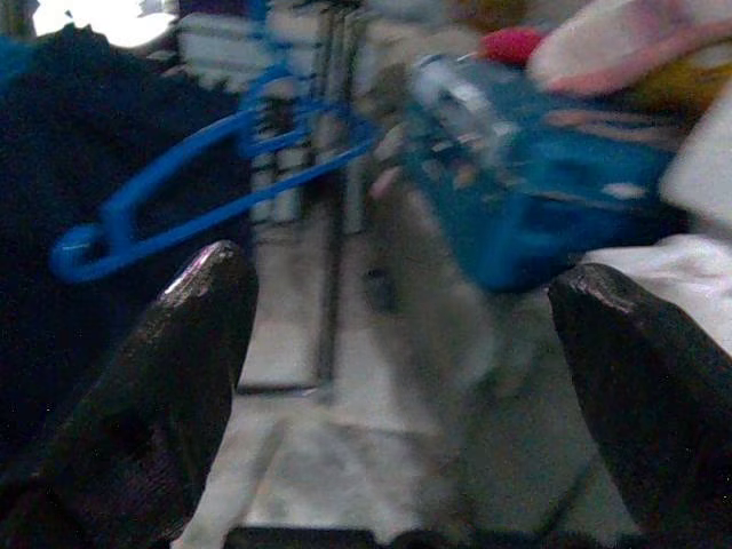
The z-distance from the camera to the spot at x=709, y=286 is 0.466m.
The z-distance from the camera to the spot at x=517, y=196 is 0.637m.
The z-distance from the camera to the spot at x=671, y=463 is 0.066m.
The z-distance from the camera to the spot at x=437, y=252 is 0.915m.
